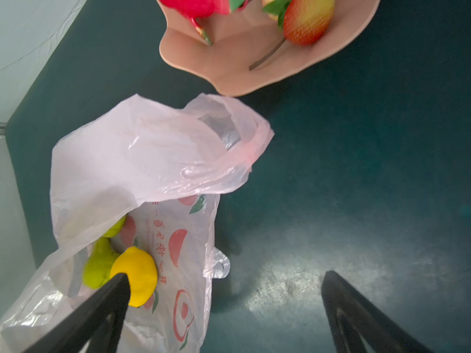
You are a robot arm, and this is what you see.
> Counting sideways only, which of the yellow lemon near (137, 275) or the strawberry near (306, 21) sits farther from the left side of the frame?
the strawberry
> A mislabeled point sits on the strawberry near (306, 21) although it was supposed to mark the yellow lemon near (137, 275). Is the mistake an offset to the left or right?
right
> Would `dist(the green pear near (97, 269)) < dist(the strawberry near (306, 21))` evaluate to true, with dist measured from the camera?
no
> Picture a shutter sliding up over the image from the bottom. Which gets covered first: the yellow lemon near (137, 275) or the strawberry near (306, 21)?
the yellow lemon
